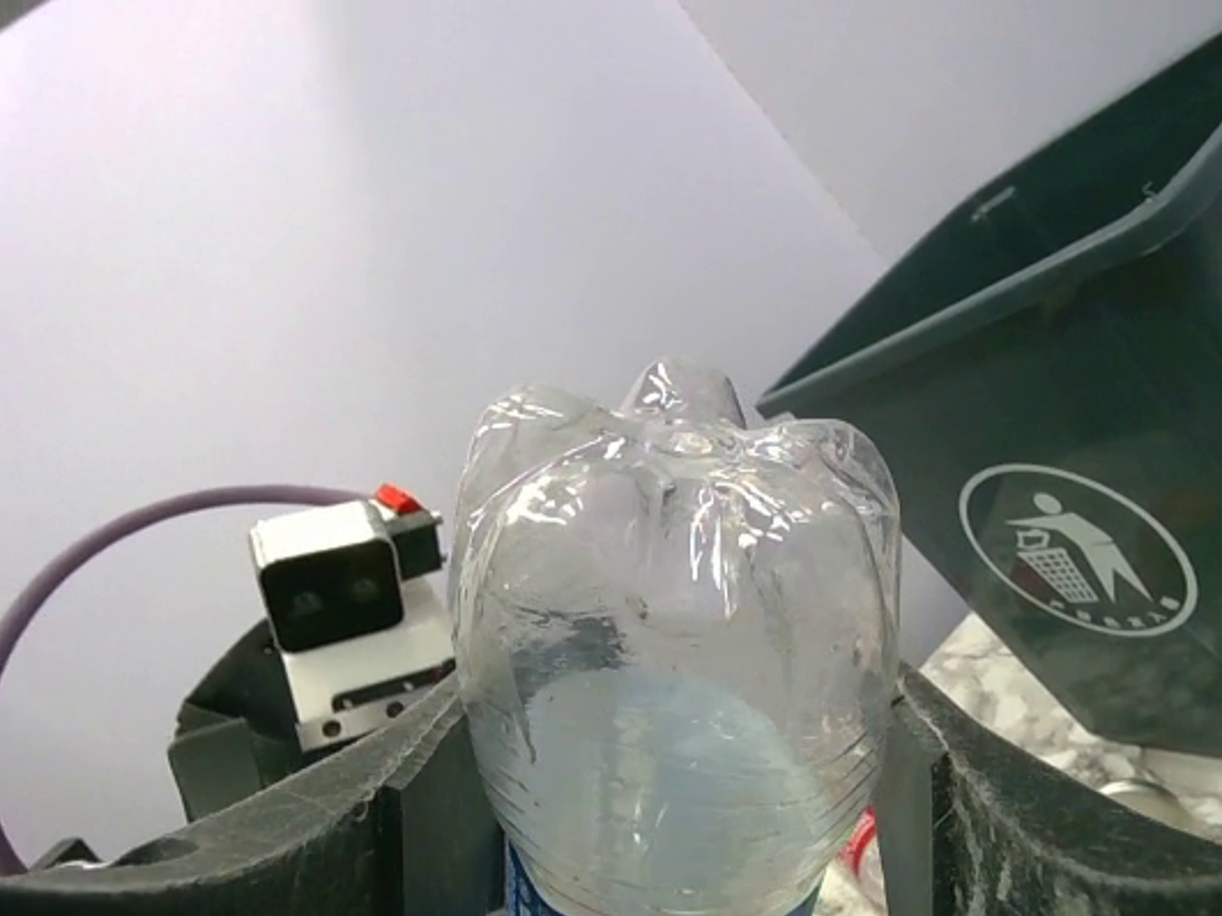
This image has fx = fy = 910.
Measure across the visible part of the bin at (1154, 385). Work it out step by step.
Actual span ≈ 40.9 cm
Edges: (1111, 107), (1111, 737)
Span in pixels = 737 - 107 = 630 px
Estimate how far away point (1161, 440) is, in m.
0.385
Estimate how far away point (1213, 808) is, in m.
0.533
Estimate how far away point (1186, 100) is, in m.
0.522
